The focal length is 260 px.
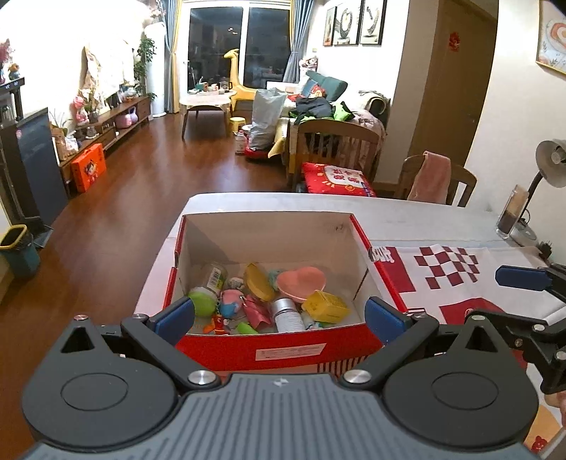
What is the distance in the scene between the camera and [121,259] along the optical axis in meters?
1.394

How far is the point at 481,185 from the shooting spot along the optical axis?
1057 millimetres

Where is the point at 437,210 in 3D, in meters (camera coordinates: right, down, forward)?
(0.474, -0.080, 0.704)

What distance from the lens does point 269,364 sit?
30.1 cm

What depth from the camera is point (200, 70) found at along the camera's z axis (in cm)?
386.5

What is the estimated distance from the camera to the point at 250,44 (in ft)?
12.128

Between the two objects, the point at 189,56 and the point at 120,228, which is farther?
the point at 189,56

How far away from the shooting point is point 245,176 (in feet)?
7.647

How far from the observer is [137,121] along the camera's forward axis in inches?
124.60

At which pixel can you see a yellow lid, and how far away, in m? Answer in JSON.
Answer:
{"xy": [258, 286], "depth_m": 0.385}

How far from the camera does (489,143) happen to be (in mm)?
960

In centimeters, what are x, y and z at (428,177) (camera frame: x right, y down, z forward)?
(67.9, -27.3, 106.1)

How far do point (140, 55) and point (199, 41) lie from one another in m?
1.104

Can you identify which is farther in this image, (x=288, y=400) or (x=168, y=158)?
(x=168, y=158)

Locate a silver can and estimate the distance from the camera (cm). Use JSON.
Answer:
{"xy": [288, 314], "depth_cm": 34.6}

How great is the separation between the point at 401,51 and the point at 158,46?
12.293 ft

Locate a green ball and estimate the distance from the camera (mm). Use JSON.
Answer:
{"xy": [202, 300], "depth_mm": 349}

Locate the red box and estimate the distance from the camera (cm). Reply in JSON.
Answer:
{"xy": [283, 349], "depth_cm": 27.5}

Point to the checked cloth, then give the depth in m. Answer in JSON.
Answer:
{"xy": [449, 269], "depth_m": 0.491}

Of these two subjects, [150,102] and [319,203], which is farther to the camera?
[150,102]

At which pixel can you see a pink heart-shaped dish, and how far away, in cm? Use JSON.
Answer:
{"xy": [301, 282], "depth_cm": 39.5}

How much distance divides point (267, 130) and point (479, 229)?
2119 mm

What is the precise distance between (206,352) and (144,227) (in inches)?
64.63
